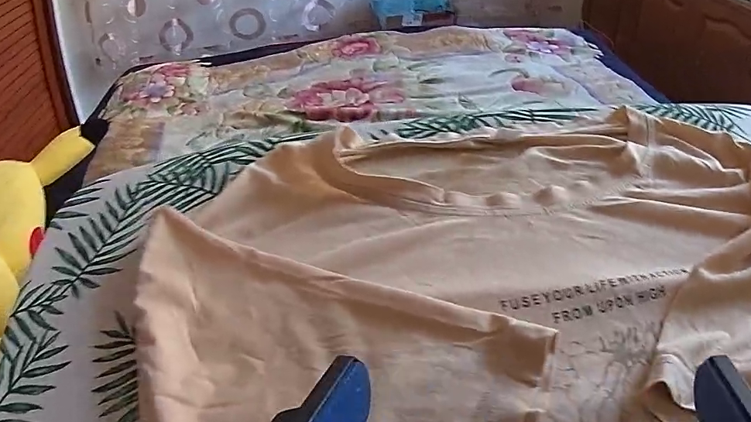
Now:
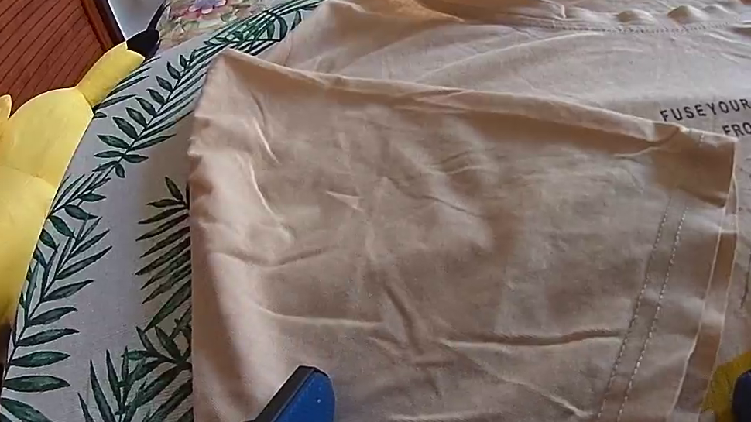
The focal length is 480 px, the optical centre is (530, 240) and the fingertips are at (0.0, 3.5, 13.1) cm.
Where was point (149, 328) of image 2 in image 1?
out of view
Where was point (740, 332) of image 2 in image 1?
out of view
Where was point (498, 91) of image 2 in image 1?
[373, 280]
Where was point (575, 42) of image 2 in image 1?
[446, 229]
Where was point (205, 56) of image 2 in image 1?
[148, 193]
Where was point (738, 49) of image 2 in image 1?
[590, 231]
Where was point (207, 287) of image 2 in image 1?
[152, 420]
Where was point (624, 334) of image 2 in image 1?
out of view
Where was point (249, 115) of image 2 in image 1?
[182, 273]
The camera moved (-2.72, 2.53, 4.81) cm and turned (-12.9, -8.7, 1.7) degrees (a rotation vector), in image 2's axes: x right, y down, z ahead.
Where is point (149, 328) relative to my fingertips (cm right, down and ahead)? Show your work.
Same point in image 1: out of view, so can't triangulate
Estimated depth ≈ 11.8 cm
Right of the camera ≈ -12.5 cm
Down from the camera ≈ 2.9 cm
Offset = (right, down, depth) - fingertips = (-12.5, 2.9, 11.8) - (0.0, 3.5, 13.1) = (-12.5, -0.6, -1.3) cm
If I closed now, would that point be between the fingertips? no
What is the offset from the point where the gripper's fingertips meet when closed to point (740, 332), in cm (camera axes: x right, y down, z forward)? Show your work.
Same point in image 1: out of view, so can't triangulate
Estimated depth ≈ 11.5 cm
Right of the camera ≈ 5.5 cm
Down from the camera ≈ 2.4 cm
Offset = (right, down, depth) - fingertips = (5.5, 2.4, 11.5) - (0.0, 3.5, 13.1) = (5.5, -1.1, -1.6) cm
If I closed now, would that point be between the fingertips? no
